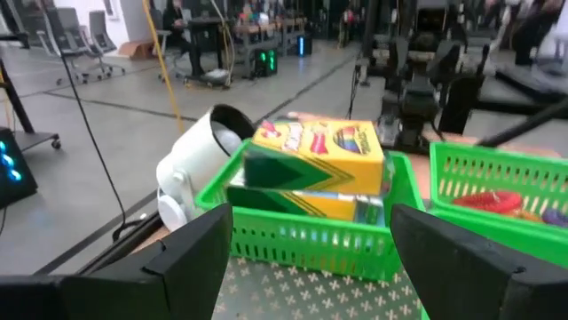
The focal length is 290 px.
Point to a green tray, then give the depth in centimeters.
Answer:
(302, 233), 18.8 centimeters

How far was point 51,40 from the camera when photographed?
4466 millimetres

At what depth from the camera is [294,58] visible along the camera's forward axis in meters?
6.023

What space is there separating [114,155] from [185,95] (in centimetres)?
177.8

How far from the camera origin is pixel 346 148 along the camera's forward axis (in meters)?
0.208

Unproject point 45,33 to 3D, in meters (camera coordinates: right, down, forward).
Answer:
(-3.733, -2.008, 4.418)

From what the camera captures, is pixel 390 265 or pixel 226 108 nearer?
pixel 390 265

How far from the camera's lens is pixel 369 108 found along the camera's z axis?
3368 mm

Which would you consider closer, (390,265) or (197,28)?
(390,265)

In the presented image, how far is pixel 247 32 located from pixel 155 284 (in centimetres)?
515.5

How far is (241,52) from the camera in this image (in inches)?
192.01

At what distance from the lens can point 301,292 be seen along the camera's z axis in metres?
0.198

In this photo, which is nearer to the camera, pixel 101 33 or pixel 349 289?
pixel 349 289

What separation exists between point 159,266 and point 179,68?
5795 millimetres

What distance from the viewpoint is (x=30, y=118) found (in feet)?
10.551

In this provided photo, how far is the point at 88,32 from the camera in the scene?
484.2 centimetres

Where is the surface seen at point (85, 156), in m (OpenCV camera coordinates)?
(-1.744, -0.060, 2.477)

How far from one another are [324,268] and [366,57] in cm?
107.0

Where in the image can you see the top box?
(316,145)
